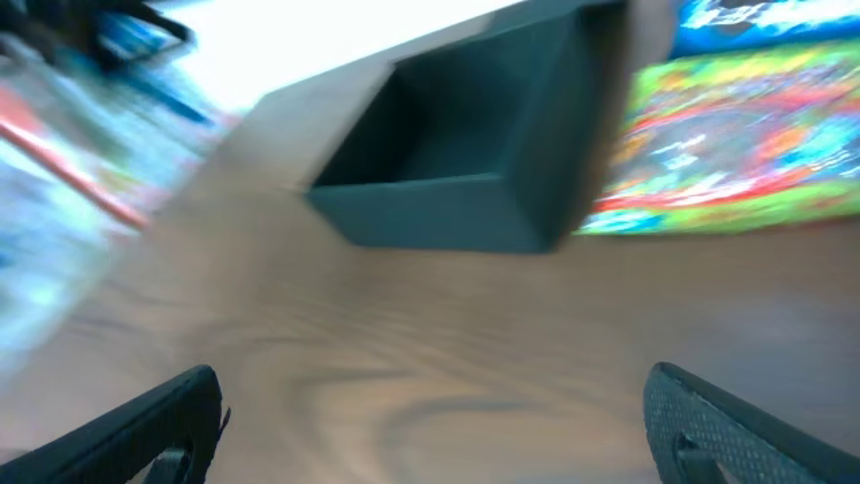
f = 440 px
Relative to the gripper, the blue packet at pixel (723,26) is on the right.
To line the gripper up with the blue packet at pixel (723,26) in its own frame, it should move 8 in to the right and 3 in up.
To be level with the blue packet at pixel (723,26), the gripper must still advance 11 in.
